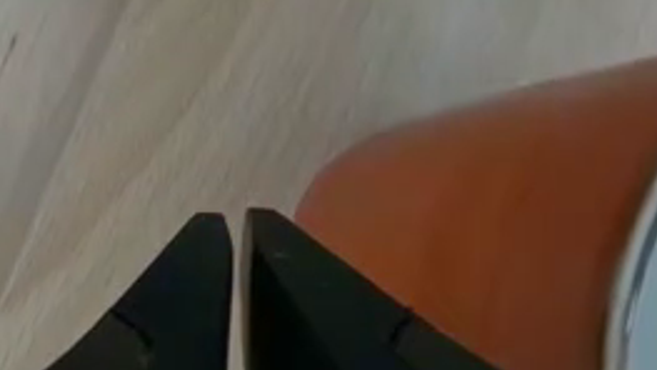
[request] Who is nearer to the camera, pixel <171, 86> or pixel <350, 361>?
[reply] Pixel <350, 361>
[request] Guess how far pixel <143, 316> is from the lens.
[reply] 73 millimeters
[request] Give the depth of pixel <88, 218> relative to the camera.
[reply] 190 millimeters
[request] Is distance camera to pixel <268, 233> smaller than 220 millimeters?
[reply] Yes
